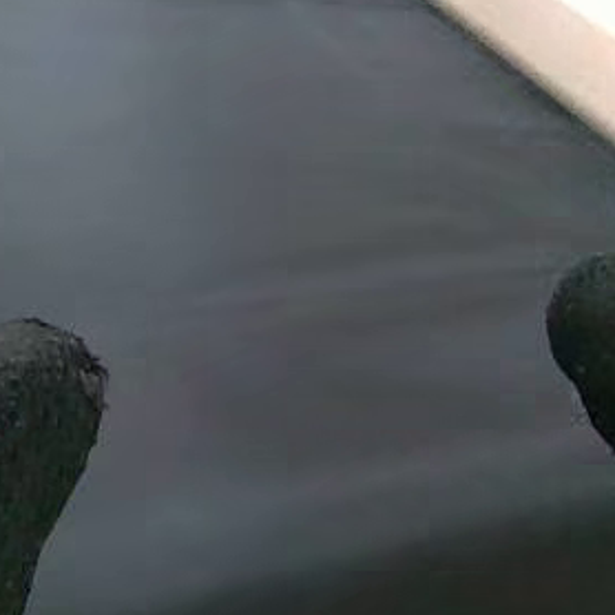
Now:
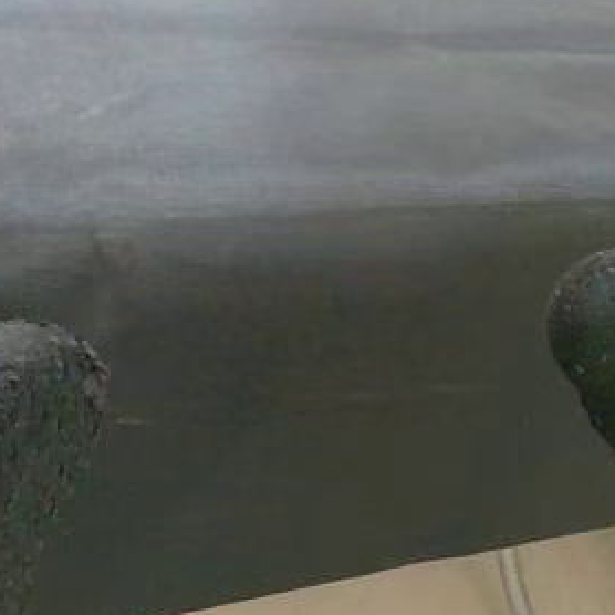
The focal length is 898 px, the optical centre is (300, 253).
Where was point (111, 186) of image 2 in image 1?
out of view
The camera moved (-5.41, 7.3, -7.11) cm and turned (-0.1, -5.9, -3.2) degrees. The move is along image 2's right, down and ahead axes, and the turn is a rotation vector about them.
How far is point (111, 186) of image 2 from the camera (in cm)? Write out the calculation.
In image 1: out of view, so can't triangulate
Depth by eye ~ 17.3 cm
